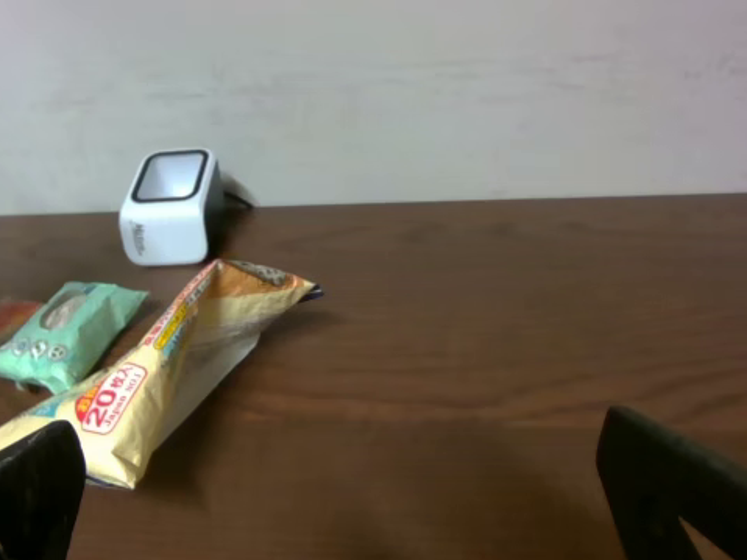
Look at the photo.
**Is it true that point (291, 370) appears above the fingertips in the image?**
yes

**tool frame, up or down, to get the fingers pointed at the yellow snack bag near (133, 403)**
down

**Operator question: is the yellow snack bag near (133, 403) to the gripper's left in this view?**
yes

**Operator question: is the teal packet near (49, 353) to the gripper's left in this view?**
yes

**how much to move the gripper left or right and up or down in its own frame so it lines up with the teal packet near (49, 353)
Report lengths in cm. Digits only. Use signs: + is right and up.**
(-20.1, -12.6)

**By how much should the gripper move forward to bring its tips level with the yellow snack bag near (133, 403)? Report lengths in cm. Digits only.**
12.8

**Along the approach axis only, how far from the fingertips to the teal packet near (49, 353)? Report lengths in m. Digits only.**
0.230

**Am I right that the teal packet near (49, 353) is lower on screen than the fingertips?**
no

